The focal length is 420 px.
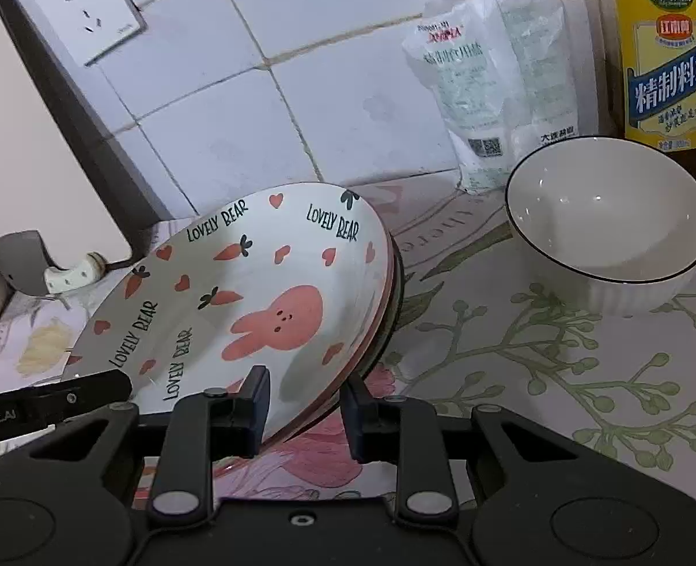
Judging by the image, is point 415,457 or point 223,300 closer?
point 415,457

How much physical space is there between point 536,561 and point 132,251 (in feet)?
1.459

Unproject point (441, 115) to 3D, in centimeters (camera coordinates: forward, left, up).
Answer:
(31.4, -7.5, 13.0)

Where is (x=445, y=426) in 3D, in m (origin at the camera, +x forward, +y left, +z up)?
(0.090, -0.022, -0.032)

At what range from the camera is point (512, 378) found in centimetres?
20.6

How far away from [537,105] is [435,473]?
263 mm

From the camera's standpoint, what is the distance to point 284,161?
1.221 feet

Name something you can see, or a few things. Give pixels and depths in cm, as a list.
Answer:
- floral cloth (538, 372): 20.2 cm

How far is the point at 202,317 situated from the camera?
21.9 centimetres

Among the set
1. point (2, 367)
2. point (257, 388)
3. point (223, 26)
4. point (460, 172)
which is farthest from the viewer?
point (2, 367)

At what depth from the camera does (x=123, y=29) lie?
0.273 meters

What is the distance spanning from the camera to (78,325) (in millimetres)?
368

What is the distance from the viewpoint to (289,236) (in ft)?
0.745

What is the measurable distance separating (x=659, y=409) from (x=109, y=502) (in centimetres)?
22.1

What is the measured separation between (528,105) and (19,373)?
535mm

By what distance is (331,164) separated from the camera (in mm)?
368

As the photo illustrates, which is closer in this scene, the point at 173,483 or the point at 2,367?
the point at 173,483

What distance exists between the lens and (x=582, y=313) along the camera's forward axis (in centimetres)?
21.5
